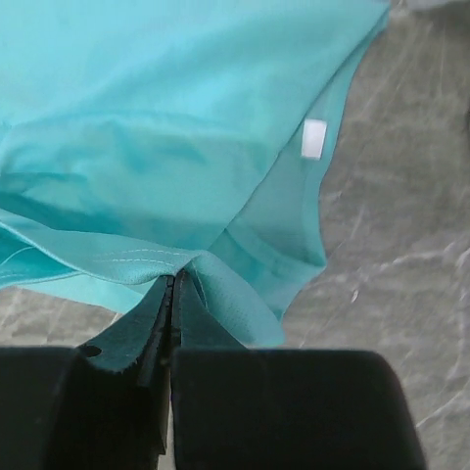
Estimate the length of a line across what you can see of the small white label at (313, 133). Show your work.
Physical span ≈ 2.6 cm
Edge pixels: (311, 157), (315, 119)
Apparent span = √((315 − 311)² + (157 − 119)²) = 38 px
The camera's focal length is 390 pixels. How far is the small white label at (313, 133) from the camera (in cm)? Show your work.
Distance from the camera = focal length × physical span / apparent span = 390 × 2.6 / 38 = 26.7 cm
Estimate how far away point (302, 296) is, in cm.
30.5
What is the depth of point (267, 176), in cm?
28.1
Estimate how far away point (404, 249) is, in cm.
29.9
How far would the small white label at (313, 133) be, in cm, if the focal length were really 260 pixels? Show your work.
Distance from the camera = focal length × physical span / apparent span = 260 × 2.6 / 38 = 17.8 cm
